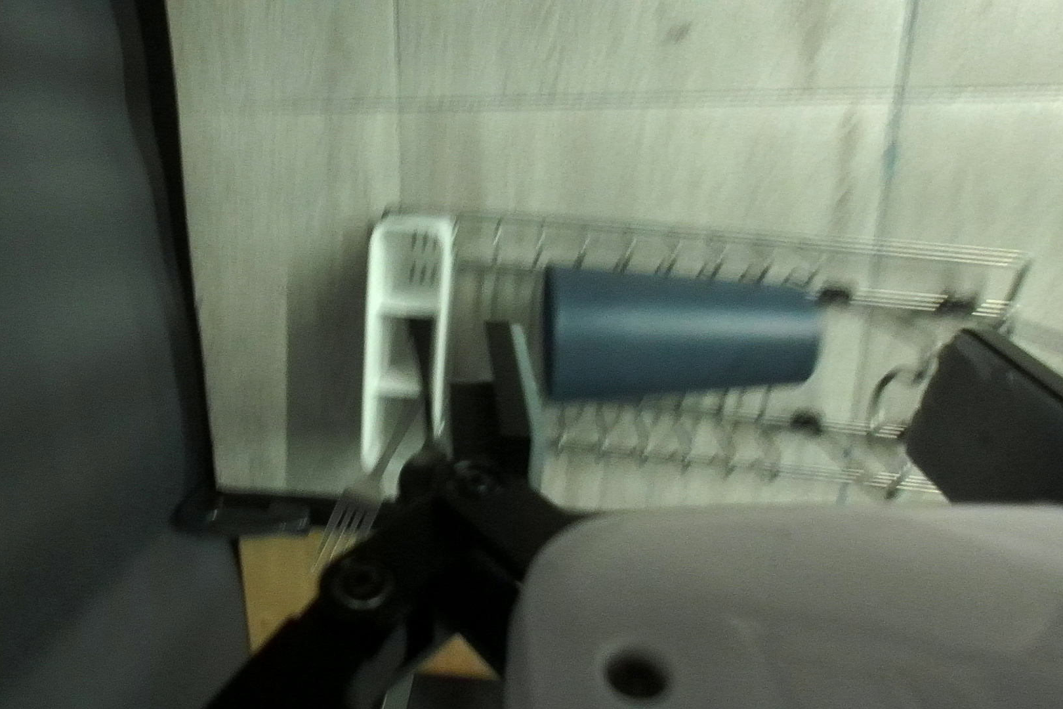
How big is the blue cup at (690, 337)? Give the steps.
Real size ≈ 15.4 cm
Edge pixels: (543, 333), (819, 341)
Apparent size = sqrt((819 - 543)^2 + (341 - 333)^2) = 276 px
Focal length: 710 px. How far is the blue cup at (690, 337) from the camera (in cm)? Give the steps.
Depth = focal length * real size / apparent size = 710 * 15.4 / 276 = 39.6 cm
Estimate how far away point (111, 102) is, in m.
0.510
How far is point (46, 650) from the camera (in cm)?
38.8
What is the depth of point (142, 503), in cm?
48.6
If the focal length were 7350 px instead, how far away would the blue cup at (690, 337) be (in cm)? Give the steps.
Depth = focal length * real size / apparent size = 7350 * 15.4 / 276 = 410.1 cm
